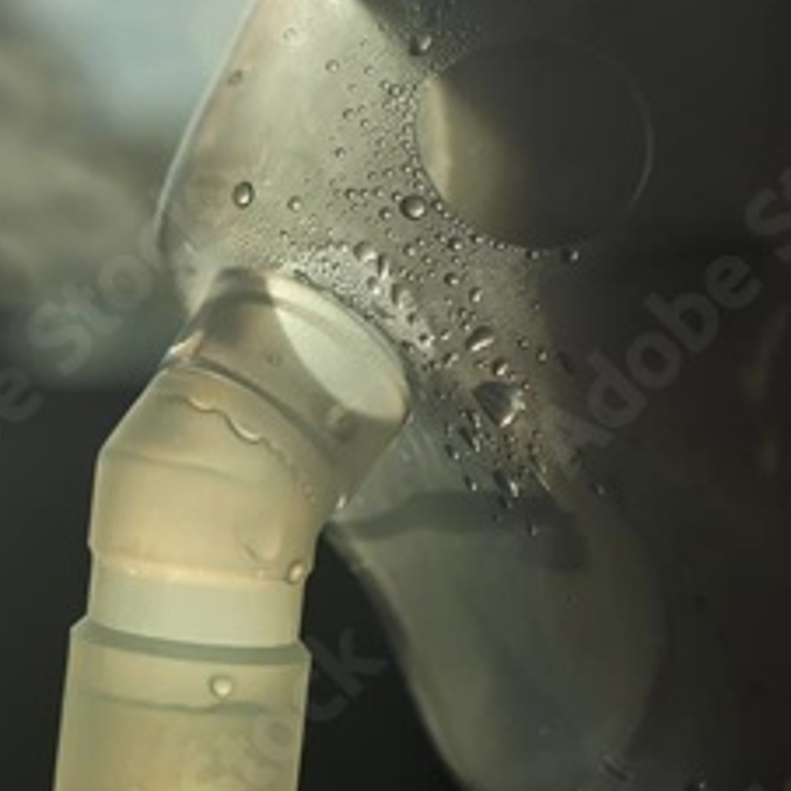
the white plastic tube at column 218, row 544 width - 0.02 m
